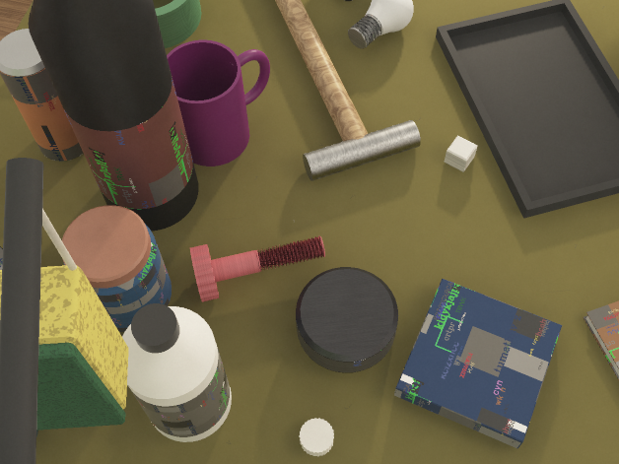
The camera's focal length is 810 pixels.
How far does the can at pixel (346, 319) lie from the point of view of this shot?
66.6 cm
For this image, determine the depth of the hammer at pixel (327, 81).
80.1 cm
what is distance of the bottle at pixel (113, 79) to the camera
56.7 cm
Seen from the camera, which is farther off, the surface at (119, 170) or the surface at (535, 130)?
The surface at (535, 130)
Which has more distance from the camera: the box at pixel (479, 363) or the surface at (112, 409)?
The box at pixel (479, 363)
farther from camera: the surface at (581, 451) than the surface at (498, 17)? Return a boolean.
False
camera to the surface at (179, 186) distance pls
71.7 cm
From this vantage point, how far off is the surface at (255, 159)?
78.7 cm
